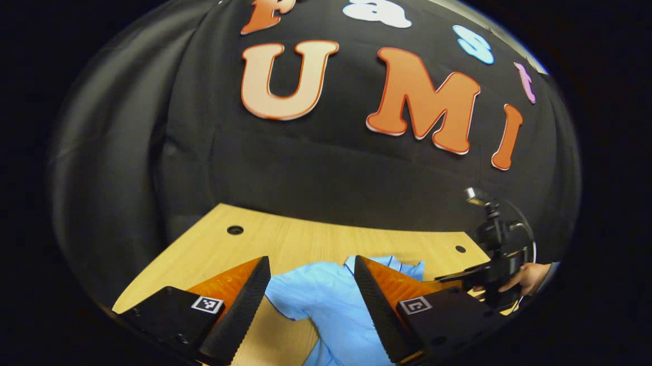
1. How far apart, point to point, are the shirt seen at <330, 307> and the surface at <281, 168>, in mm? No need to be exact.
485
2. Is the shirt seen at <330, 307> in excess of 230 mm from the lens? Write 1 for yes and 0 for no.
1
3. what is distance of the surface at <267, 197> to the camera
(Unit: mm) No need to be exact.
635
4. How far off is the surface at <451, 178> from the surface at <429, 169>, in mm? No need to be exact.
113
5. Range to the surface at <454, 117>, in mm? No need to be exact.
434
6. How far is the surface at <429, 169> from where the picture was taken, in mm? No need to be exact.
539
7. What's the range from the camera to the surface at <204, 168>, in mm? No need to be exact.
580
